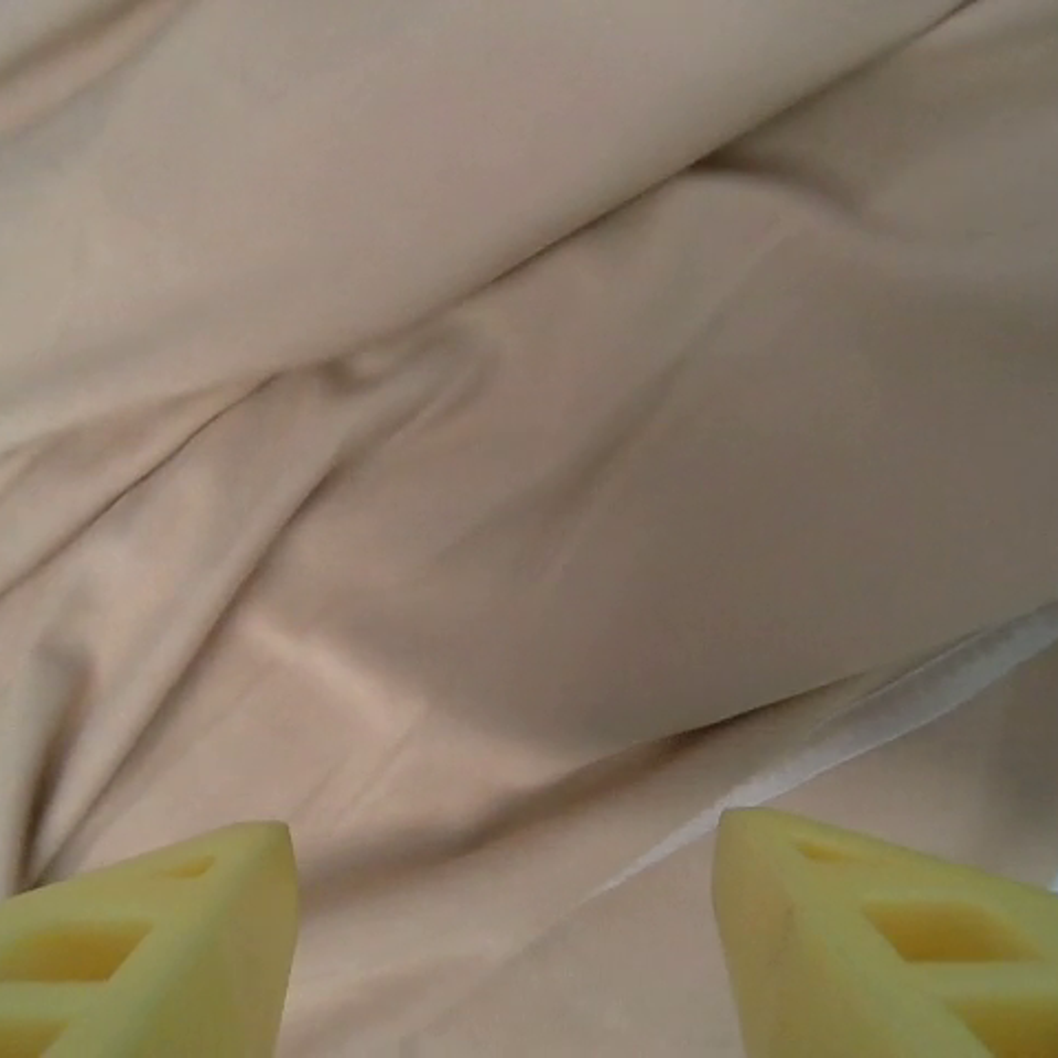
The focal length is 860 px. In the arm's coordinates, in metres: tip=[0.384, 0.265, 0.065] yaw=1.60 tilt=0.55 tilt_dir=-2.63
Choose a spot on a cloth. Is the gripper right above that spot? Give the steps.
Cloth: pixel (463, 439)
Where the gripper would land: (581, 761)
Offset right in the picture ≈ -0.017 m
Offset up in the picture ≈ 0.053 m
Picture right, in the arm's axes = (cos(yaw), sin(yaw)) = (cos(1.60), sin(1.60)) = (-0.029, 1.000)
Picture up, in the arm's axes = (-sin(yaw), cos(yaw)) = (-1.000, -0.029)
Move = offset right × picture right + offset up × picture up = -0.017 × (-0.029, 1.000) + 0.053 × (-1.000, -0.029) = (-0.053, -0.019) m
Goal = tip + move = (0.384, 0.265) + (-0.053, -0.019) = (0.331, 0.246) m
Distance to move = √((-0.053)² + (-0.019)²) = 0.056 m
Lined up (within 0.02 m)? 0.056 ≥ 0.02, so no
